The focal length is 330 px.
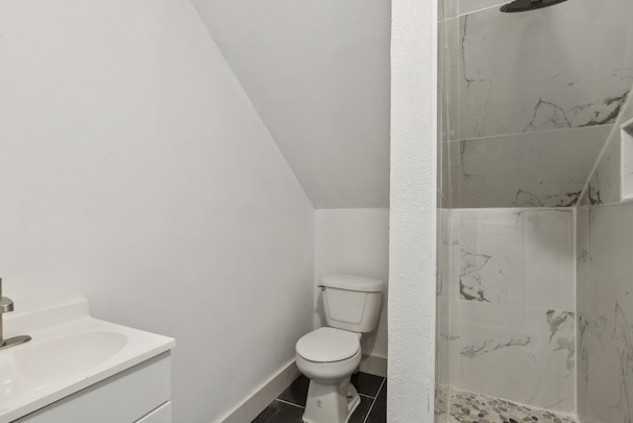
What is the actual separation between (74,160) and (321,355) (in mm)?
1395

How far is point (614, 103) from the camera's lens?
4.21 ft

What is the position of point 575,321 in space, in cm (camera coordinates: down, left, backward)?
(57, -134, -172)

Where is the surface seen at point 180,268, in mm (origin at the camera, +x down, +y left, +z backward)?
(246, 581, -1399)

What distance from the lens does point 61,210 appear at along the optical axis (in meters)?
1.01

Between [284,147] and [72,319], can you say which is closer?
[72,319]

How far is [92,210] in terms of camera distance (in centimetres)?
109

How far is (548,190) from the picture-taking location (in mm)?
1700

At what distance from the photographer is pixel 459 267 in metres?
1.92

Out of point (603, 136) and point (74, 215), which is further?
point (603, 136)

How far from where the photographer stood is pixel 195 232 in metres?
1.48

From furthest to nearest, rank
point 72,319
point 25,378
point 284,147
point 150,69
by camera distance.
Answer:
point 284,147
point 150,69
point 72,319
point 25,378

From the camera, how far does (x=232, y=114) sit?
1700 millimetres

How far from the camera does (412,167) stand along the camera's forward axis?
0.89 meters

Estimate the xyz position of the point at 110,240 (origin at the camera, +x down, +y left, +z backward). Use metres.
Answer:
(0.10, 0.72, -1.14)

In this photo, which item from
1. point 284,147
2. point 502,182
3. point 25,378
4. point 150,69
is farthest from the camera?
point 284,147

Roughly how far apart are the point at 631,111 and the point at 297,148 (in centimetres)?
152

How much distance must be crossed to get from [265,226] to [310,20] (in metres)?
1.08

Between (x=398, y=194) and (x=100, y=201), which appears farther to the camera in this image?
(x=100, y=201)

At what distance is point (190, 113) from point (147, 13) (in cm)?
39

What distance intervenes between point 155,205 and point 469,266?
1.70 metres

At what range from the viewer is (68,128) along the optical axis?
103 centimetres

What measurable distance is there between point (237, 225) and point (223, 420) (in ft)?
3.11
